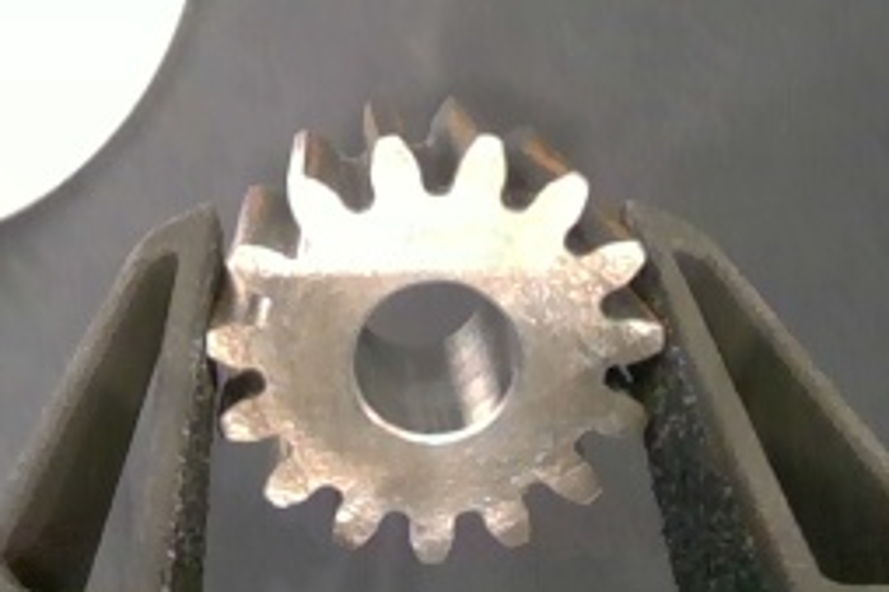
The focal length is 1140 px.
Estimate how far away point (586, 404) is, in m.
0.105
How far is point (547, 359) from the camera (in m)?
0.103
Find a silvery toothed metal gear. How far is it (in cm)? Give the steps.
Position in the image: (428, 418)
Edge pixels: (390, 513), (489, 133)
Size in pixels = √((489 − 390)² + (513 − 133)²) = 393 px
Physical size ≈ 3.8 cm
Depth = focal length × physical size ÷ size in pixels = 1140 × 3.8 ÷ 393 = 11.0 cm
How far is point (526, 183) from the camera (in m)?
0.102
